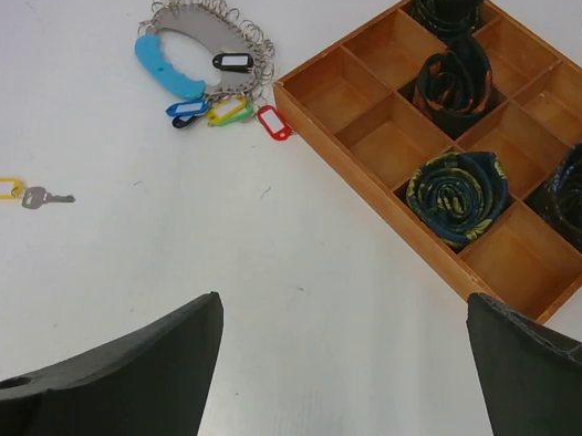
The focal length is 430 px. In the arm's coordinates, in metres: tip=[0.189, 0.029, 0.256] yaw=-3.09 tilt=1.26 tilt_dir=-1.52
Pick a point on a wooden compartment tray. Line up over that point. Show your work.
Wooden compartment tray: at (345, 99)
Going straight down, the gripper lands at: (345, 374)
Gap right in the image ≈ 0.000 m
Gap up in the image ≈ 0.298 m
Image right, in the arm's axes = (cos(yaw), sin(yaw)) = (cos(-3.09), sin(-3.09)) = (-0.999, -0.052)
Image up, in the arm's axes = (-sin(yaw), cos(yaw)) = (0.052, -0.999)
Move = gap right × image right + gap up × image up = 0.000 × (-0.999, -0.052) + 0.298 × (0.052, -0.999) = (0.015, -0.298) m
New position = tip + move = (0.189, 0.029) + (0.015, -0.298) = (0.204, -0.269) m
Length of the move = √(0.015² + (-0.298)²) = 0.298 m
Lined up before moving (within 0.02 m)? 0.298 ≥ 0.02, so no
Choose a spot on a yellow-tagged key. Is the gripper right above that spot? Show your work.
Yellow-tagged key: at (230, 106)
Going straight down, the gripper lands at: (345, 374)
Gap right in the image ≈ -0.128 m
Gap up in the image ≈ 0.287 m
Image right, in the arm's axes = (cos(yaw), sin(yaw)) = (cos(-3.09), sin(-3.09)) = (-0.999, -0.052)
Image up, in the arm's axes = (-sin(yaw), cos(yaw)) = (0.052, -0.999)
Move = gap right × image right + gap up × image up = -0.128 × (-0.999, -0.052) + 0.287 × (0.052, -0.999) = (0.143, -0.280) m
New position = tip + move = (0.189, 0.029) + (0.143, -0.280) = (0.332, -0.251) m
Length of the move = √(0.143² + (-0.280)²) = 0.314 m
Lined up (within 0.02 m)? 0.314 ≥ 0.02, so no
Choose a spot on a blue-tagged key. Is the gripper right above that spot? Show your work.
Blue-tagged key: at (198, 106)
Going straight down, the gripper lands at: (345, 374)
Gap right in the image ≈ -0.163 m
Gap up in the image ≈ 0.283 m
Image right, in the arm's axes = (cos(yaw), sin(yaw)) = (cos(-3.09), sin(-3.09)) = (-0.999, -0.052)
Image up, in the arm's axes = (-sin(yaw), cos(yaw)) = (0.052, -0.999)
Move = gap right × image right + gap up × image up = -0.163 × (-0.999, -0.052) + 0.283 × (0.052, -0.999) = (0.178, -0.274) m
New position = tip + move = (0.189, 0.029) + (0.178, -0.274) = (0.367, -0.245) m
Length of the move = √(0.178² + (-0.274)²) = 0.327 m
Lined up (within 0.02 m)? 0.327 ≥ 0.02, so no
